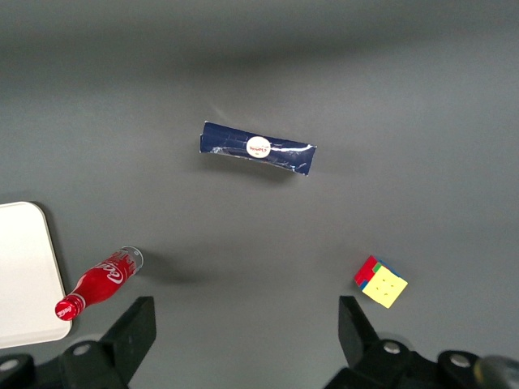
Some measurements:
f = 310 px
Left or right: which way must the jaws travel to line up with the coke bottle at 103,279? Left.
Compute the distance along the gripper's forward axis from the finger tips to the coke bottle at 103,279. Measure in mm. 289 millimeters.
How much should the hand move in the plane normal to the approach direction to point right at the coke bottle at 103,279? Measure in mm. 227 millimeters to the left, 110 millimeters down.
